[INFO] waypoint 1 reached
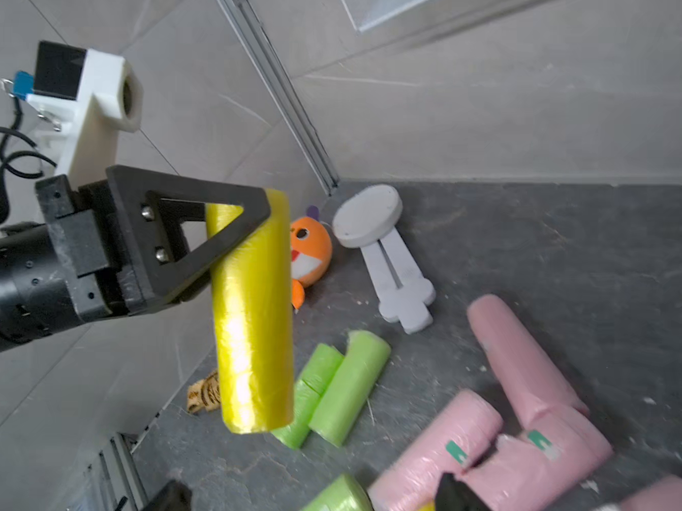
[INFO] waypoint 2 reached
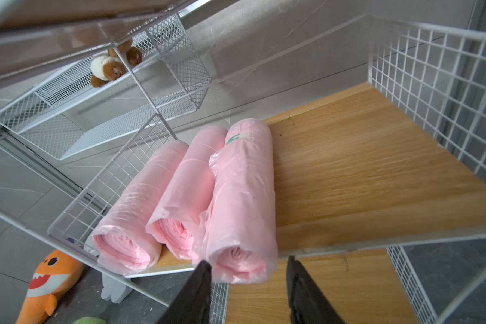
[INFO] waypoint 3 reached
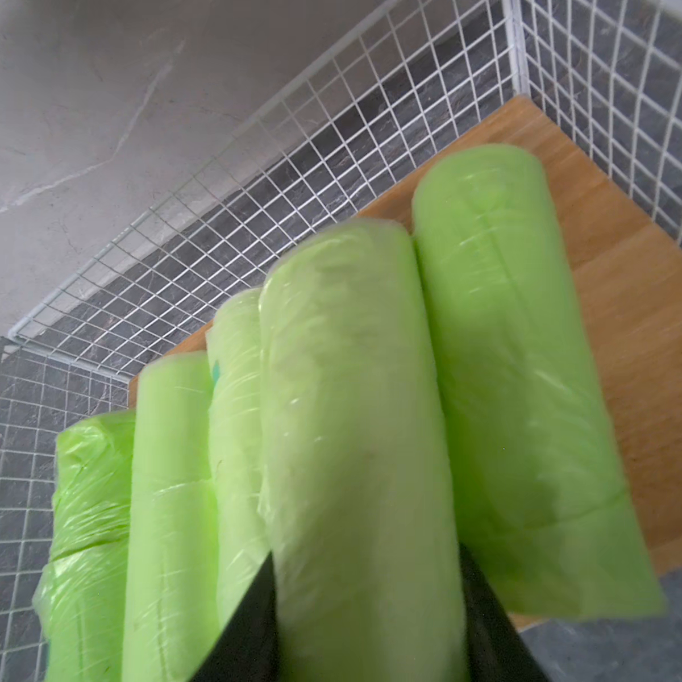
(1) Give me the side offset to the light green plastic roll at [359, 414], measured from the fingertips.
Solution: 0.4cm to the left.
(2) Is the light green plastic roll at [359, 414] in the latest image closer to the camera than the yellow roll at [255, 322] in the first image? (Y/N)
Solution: Y.
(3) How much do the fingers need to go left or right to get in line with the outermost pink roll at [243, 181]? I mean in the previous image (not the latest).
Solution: 0.7cm to the left.
